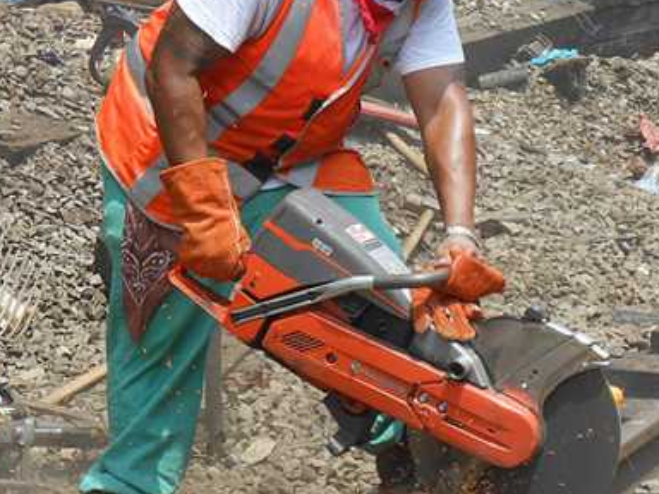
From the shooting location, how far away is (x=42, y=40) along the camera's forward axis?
998cm

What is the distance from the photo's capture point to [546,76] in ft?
37.8

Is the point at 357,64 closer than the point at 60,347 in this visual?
Yes

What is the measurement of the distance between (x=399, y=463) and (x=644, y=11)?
839 cm

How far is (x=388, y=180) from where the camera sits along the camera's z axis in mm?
8918

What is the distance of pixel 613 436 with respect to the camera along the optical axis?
4821 mm

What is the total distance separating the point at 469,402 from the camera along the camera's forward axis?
15.0 ft

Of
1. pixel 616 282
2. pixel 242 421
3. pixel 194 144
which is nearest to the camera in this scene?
pixel 194 144

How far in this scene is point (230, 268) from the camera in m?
4.52

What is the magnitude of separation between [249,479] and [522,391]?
5.28ft

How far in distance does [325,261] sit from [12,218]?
337 cm

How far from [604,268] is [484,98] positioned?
8.87ft

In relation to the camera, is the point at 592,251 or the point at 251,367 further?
the point at 592,251

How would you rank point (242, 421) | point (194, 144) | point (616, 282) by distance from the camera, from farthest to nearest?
point (616, 282)
point (242, 421)
point (194, 144)

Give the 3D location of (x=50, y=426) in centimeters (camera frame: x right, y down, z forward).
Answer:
(-83, 54, 607)

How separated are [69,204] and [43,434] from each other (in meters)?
2.29

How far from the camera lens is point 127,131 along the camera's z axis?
15.9 feet

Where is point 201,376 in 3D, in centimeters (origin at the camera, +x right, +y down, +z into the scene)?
(-32, 32, 500)

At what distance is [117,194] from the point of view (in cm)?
496

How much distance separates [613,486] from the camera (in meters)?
5.31

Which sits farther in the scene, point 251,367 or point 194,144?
point 251,367

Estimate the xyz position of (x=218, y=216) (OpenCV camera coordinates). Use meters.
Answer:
(-0.24, -0.07, 4.48)

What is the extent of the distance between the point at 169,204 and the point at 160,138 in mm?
241
